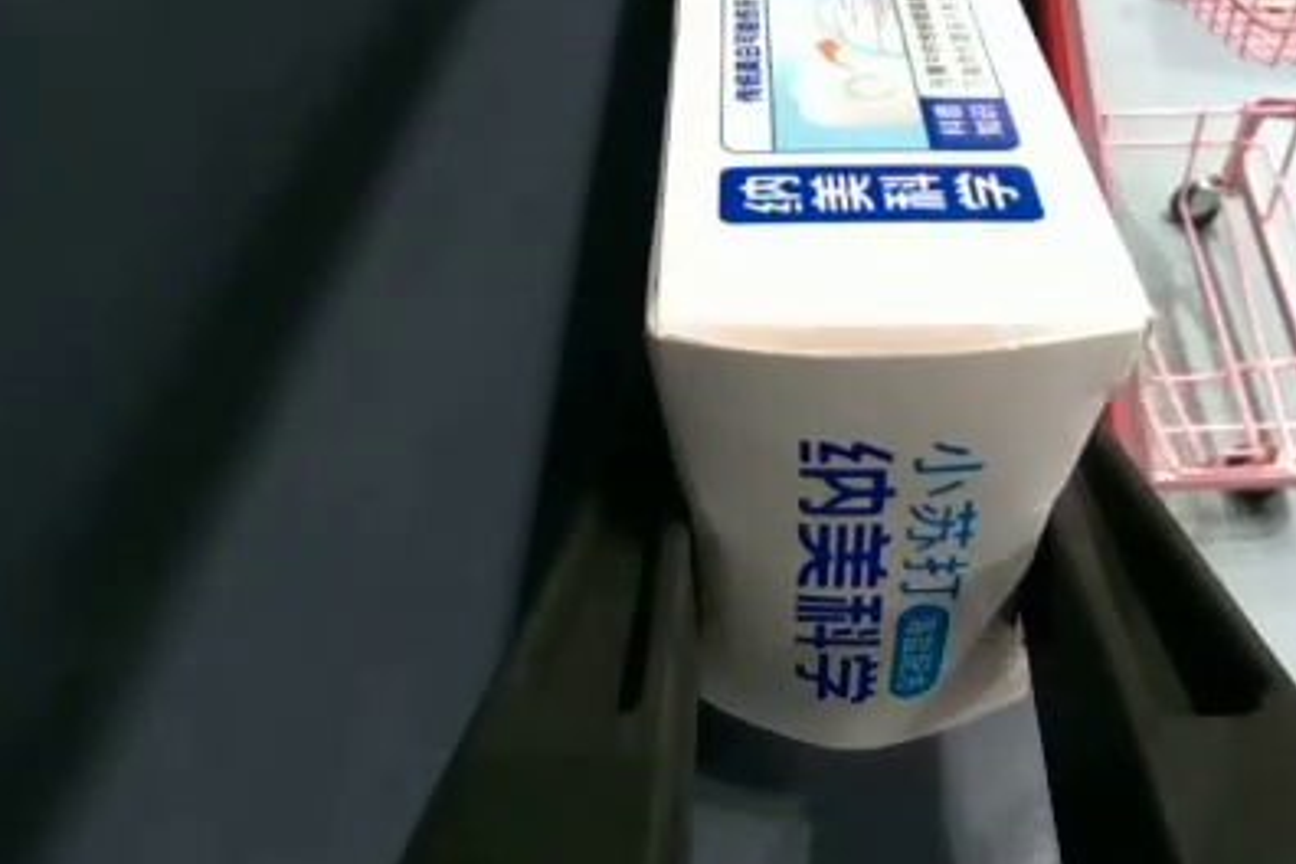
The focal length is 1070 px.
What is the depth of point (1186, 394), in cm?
129.0
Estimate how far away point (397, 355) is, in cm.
19.6
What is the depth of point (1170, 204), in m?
1.505
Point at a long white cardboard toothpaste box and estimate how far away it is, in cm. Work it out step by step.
Position in the image: (898, 312)
Endpoints: (652, 286), (1137, 286)
Size in pixels = 1137 − 652 = 485 px
Actual size ≈ 3.8 cm
Depth = focal length × actual size ÷ size in pixels = 1070 × 3.8 ÷ 485 = 8.4 cm
